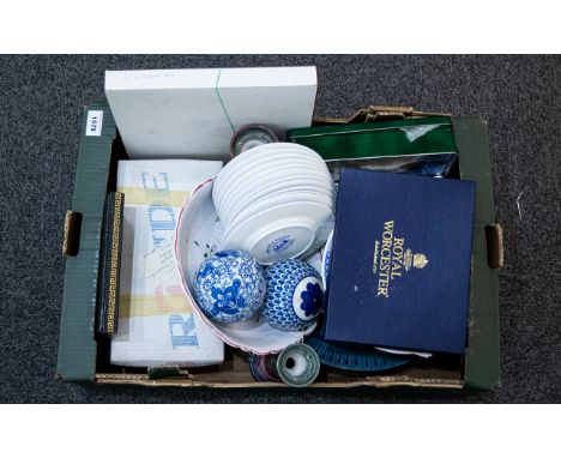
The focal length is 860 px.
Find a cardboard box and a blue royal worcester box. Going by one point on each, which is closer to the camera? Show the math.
Cardboard box: at (234, 363), depth ≈ 121.8 cm
Blue royal worcester box: at (400, 263), depth ≈ 108.8 cm
Comparison: 108.8 < 121.8
Closer to the camera: blue royal worcester box
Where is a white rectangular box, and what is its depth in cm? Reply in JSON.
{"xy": [206, 106], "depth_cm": 113.5}
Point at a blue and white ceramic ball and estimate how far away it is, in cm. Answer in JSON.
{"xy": [230, 287], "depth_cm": 108.2}
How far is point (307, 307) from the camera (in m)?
1.116
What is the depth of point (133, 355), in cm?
116.5
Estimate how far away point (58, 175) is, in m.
1.483
